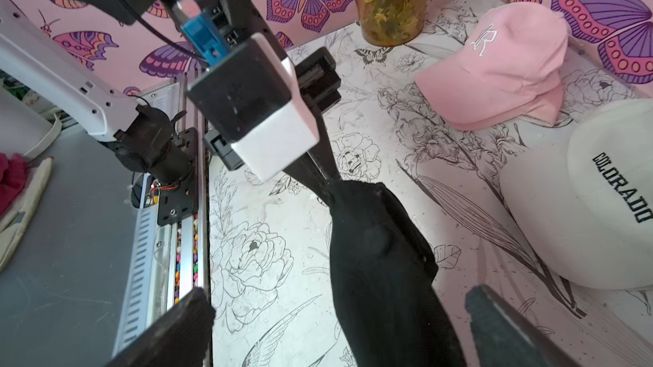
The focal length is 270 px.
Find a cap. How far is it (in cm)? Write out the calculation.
Pixel: (616, 196)
Edge pixels: (613, 102), (613, 289)
Size in the image = 289 - 102 = 187 px
True size ≈ 21.1 cm
Depth = focal length · true size / size in the image = 270 · 21.1 / 187 = 30.5 cm
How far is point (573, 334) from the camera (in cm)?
28.5
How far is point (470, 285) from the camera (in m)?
0.329
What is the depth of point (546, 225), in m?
0.322
